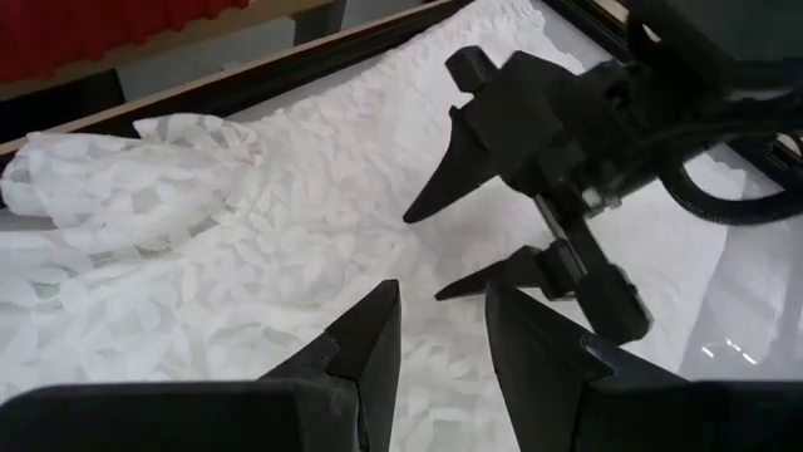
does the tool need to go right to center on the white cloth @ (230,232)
No
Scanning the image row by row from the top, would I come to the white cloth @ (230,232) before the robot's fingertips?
Yes
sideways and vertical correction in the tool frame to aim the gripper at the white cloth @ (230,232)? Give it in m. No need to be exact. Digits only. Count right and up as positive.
-0.12, -0.03
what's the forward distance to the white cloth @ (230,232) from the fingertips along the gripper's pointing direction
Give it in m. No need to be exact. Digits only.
0.14
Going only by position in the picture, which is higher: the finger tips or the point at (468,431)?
The finger tips
